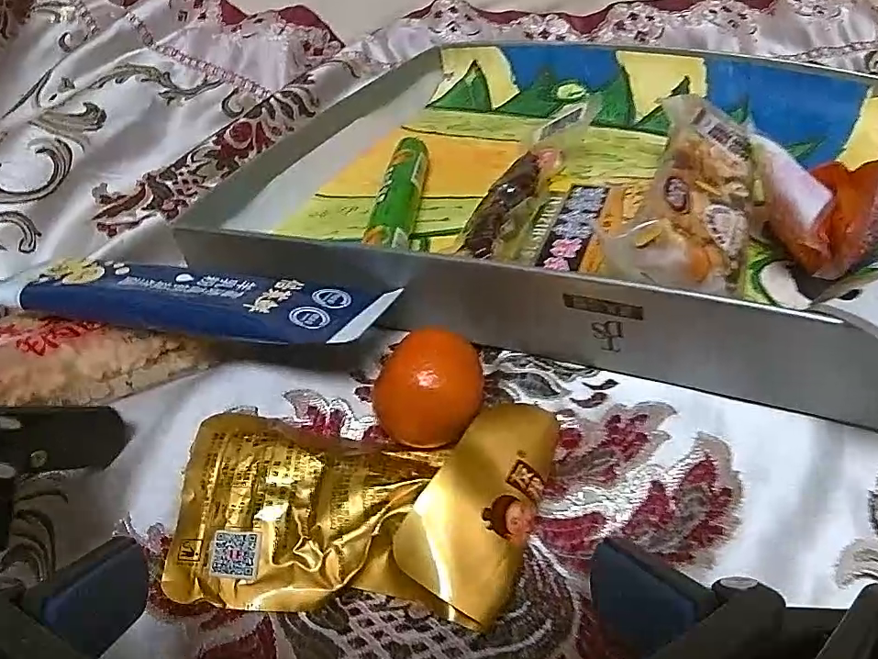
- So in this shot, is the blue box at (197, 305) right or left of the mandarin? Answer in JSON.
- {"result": "left"}
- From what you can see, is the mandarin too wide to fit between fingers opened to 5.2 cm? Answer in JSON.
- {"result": false}
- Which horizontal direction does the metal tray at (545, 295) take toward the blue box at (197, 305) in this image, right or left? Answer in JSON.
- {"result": "left"}
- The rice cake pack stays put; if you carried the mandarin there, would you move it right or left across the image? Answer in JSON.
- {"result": "left"}
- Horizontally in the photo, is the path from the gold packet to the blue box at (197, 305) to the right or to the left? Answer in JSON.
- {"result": "left"}
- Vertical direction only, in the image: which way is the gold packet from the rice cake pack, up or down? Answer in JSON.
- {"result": "down"}
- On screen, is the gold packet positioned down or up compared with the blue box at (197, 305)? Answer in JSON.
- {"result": "down"}
